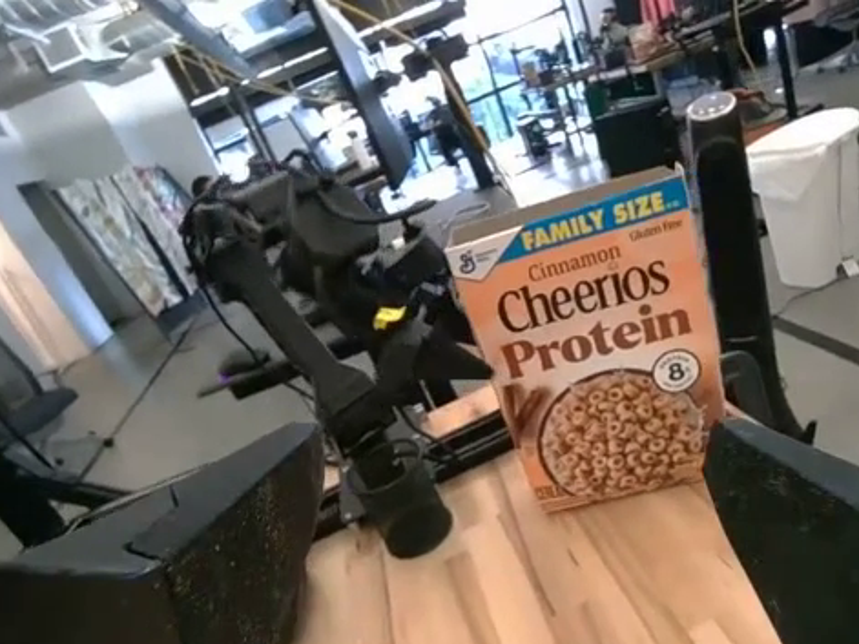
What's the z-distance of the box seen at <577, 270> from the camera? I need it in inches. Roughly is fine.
Roughly 20in.
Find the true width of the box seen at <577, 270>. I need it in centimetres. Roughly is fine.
Approximately 20cm.
